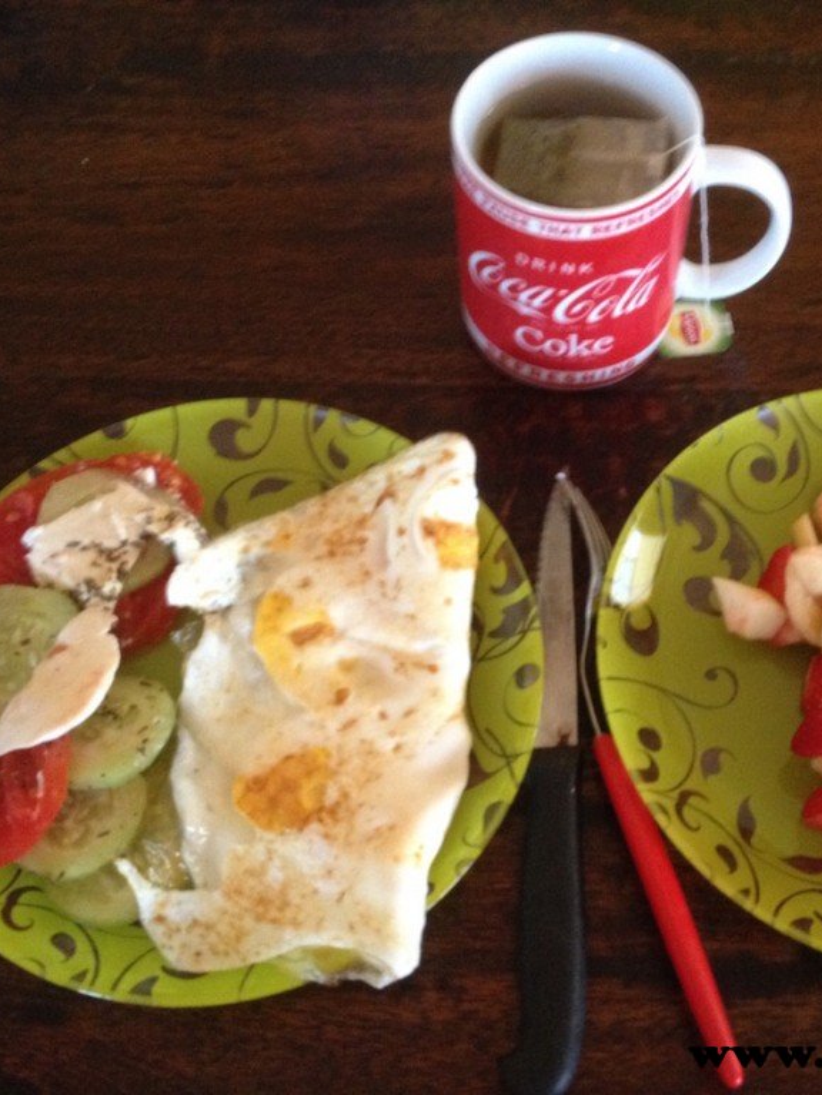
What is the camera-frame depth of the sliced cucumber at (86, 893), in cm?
43.2
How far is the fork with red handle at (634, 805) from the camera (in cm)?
44.6
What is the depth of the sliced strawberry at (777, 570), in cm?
49.3
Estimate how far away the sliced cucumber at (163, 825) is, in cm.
45.1
